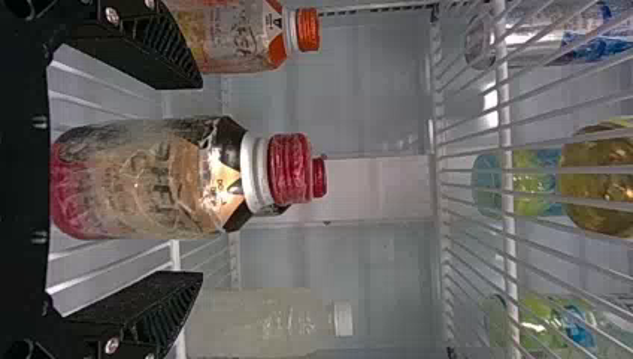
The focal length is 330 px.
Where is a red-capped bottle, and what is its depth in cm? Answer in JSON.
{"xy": [150, 180], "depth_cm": 14.4}
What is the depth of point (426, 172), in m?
0.432
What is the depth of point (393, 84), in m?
0.444
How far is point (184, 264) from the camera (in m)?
0.330
